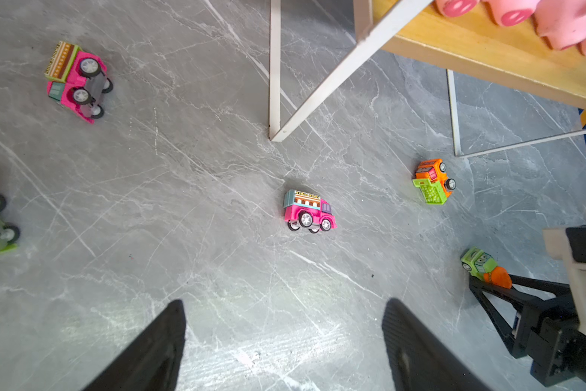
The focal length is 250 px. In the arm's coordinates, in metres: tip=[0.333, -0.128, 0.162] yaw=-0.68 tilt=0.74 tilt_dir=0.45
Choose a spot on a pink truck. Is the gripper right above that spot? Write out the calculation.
Pink truck: at (309, 211)
Spot straight below the gripper: (224, 261)
Error right in the image ≈ 0.073 m
Error up in the image ≈ 0.043 m
Image right, in the arm's axes = (cos(yaw), sin(yaw)) = (cos(-0.68), sin(-0.68)) = (0.778, -0.629)
Image up, in the arm's axes = (-sin(yaw), cos(yaw)) = (0.629, 0.778)
Move = error right * image right + error up * image up = 0.073 * (0.778, -0.629) + 0.043 * (0.629, 0.778) = (0.084, -0.012) m
New position = tip + move = (0.333, -0.128) + (0.084, -0.012) = (0.417, -0.140) m
Distance to move = sqrt(0.084^2 + (-0.012)^2) = 0.085 m
Lined up (within 0.02 m)? 0.085 >= 0.02, so no
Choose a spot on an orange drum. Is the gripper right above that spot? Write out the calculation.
Orange drum: at (483, 266)
Spot straight below the gripper: (224, 261)
Error right in the image ≈ 0.330 m
Error up in the image ≈ -0.022 m
Image right, in the arm's axes = (cos(yaw), sin(yaw)) = (cos(-0.68), sin(-0.68)) = (0.778, -0.629)
Image up, in the arm's axes = (-sin(yaw), cos(yaw)) = (0.629, 0.778)
Move = error right * image right + error up * image up = 0.330 * (0.778, -0.629) + (-0.022) * (0.629, 0.778) = (0.243, -0.225) m
New position = tip + move = (0.333, -0.128) + (0.243, -0.225) = (0.576, -0.353) m
Distance to move = sqrt(0.243^2 + (-0.225)^2) = 0.331 m
Lined up (within 0.02 m)? 0.331 >= 0.02, so no
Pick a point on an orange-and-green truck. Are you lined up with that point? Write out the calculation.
Orange-and-green truck: at (434, 182)
Spot straight below the gripper: (224, 261)
Error right in the image ≈ 0.245 m
Error up in the image ≈ 0.076 m
Image right, in the arm's axes = (cos(yaw), sin(yaw)) = (cos(-0.68), sin(-0.68)) = (0.778, -0.629)
Image up, in the arm's axes = (-sin(yaw), cos(yaw)) = (0.629, 0.778)
Move = error right * image right + error up * image up = 0.245 * (0.778, -0.629) + 0.076 * (0.629, 0.778) = (0.238, -0.095) m
New position = tip + move = (0.333, -0.128) + (0.238, -0.095) = (0.571, -0.223) m
Distance to move = sqrt(0.238^2 + (-0.095)^2) = 0.256 m
Lined up (within 0.02 m)? 0.256 >= 0.02, so no
